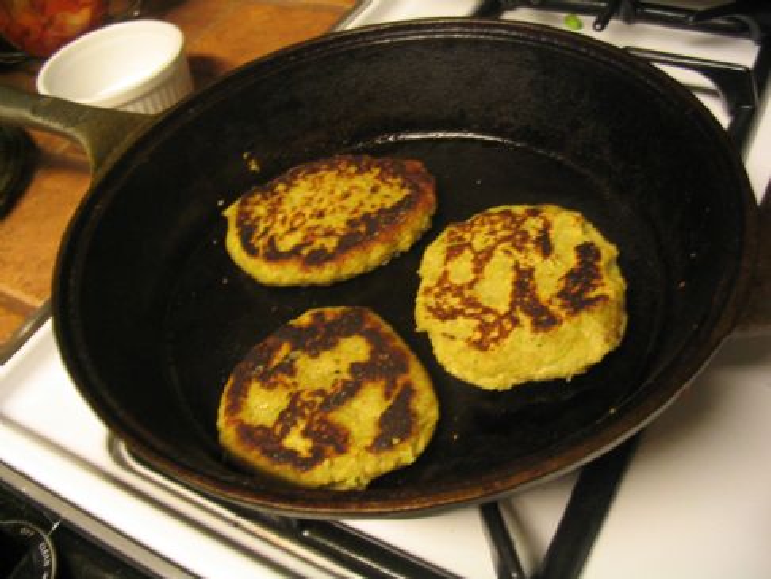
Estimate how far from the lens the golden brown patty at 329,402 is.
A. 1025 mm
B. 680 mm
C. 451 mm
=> C
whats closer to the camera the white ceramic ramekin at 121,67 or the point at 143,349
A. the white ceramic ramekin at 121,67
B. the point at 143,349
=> B
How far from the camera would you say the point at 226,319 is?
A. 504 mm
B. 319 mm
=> A
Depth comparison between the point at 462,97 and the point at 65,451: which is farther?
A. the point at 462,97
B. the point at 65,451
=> A
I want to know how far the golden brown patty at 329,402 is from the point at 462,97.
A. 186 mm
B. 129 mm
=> A
